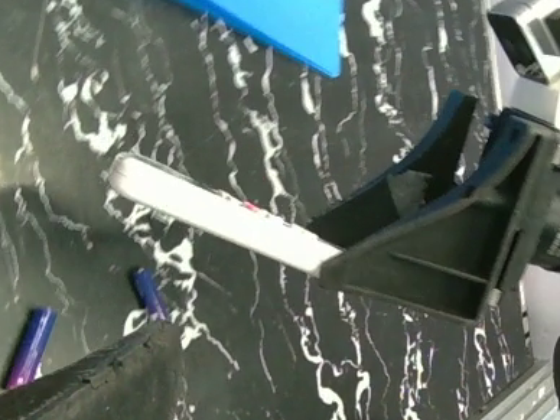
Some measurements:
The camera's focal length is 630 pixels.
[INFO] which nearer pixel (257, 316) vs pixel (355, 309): pixel (257, 316)
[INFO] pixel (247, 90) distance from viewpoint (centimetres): 45.7
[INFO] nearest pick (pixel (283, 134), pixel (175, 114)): pixel (175, 114)
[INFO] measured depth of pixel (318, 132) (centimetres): 50.6
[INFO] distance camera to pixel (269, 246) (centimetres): 28.7
